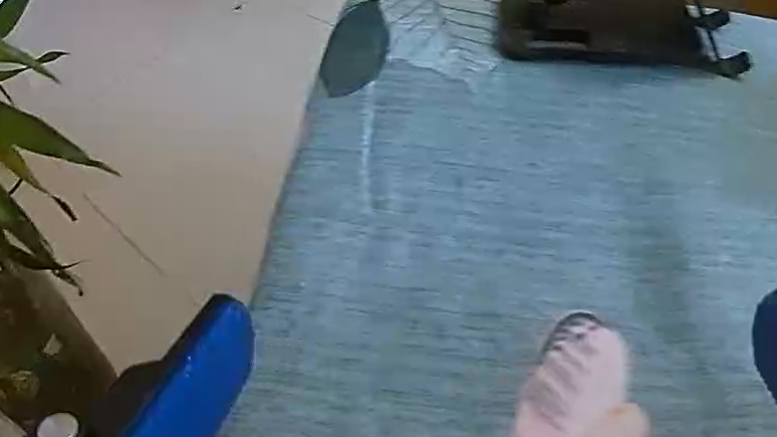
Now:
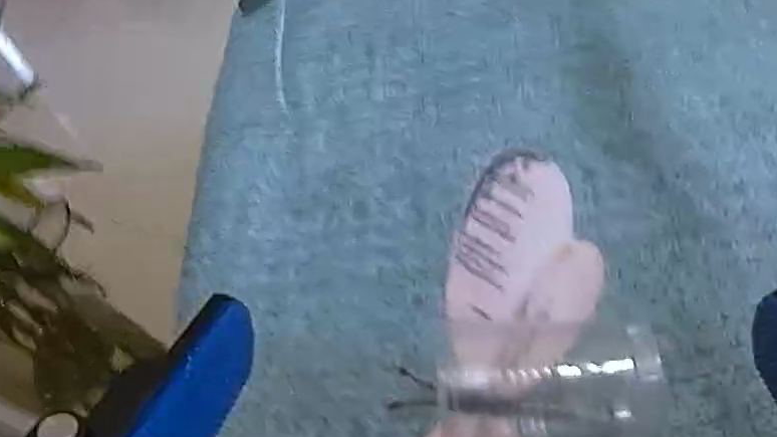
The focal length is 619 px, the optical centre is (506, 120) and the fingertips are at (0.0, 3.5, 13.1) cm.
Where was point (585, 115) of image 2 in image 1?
[644, 294]
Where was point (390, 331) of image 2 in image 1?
out of view
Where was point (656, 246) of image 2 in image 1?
[691, 421]
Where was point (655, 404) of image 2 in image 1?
out of view
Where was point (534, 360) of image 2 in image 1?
out of view
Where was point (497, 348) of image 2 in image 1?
out of view
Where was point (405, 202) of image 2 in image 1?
[480, 334]
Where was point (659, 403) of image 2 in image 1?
out of view
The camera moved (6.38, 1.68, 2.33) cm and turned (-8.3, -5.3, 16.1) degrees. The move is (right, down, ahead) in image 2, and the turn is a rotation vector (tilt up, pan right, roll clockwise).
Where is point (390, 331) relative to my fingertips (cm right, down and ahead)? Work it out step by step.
Same point in image 1: out of view, so can't triangulate
Depth by eye ≈ 17.4 cm
Right of the camera ≈ -3.5 cm
Down from the camera ≈ 6.3 cm
From the fingertips = (right, down, depth) − fingertips = (-3.5, 6.3, 17.4) − (0.0, 3.5, 13.1) = (-3.5, 2.8, 4.3) cm
If I closed now, would that point be between the fingertips? no
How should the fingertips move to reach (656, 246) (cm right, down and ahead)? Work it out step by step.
Same point in image 1: (691, 421)
Lens distortion: too large to triangulate
Depth by eye ≈ 17.8 cm
Right of the camera ≈ 4.4 cm
Down from the camera ≈ 3.8 cm
From the fingertips = (right, down, depth) − fingertips = (4.4, 3.8, 17.8) − (0.0, 3.5, 13.1) = (4.4, 0.3, 4.7) cm
If I closed now, would that point be between the fingertips? no
